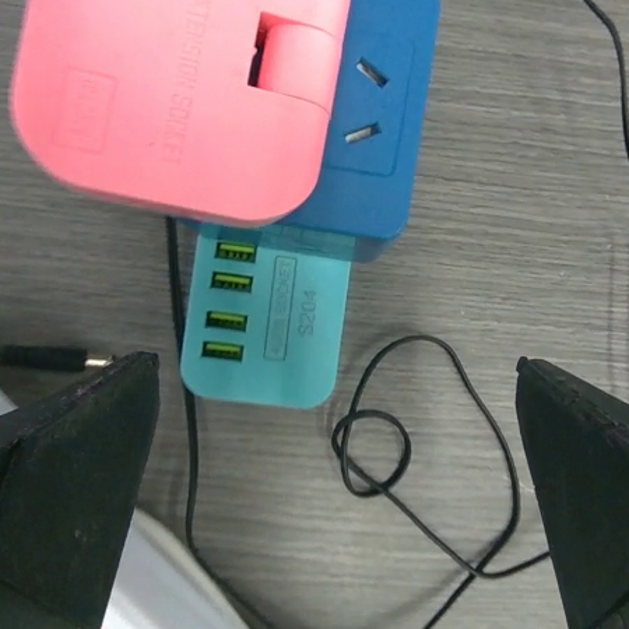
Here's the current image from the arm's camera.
Input: If you faced the camera, which of your ears, left or right, would be farther from the pink adapter?
Output: left
Input: If the photo is rotated 90 degrees clockwise, which ends up farther left: the pink adapter or the blue socket block @ (348,220)?
Output: the blue socket block
Input: To touch the pink adapter, would the camera have to travel farther than the teal power strip is from it?
Output: no
Input: Would it be incorrect to say the teal power strip sits farther from the lens than the pink adapter?
Output: no
Input: Would moving the gripper rightward in the image take it from the pink adapter toward the blue socket block @ (348,220)?
Output: yes
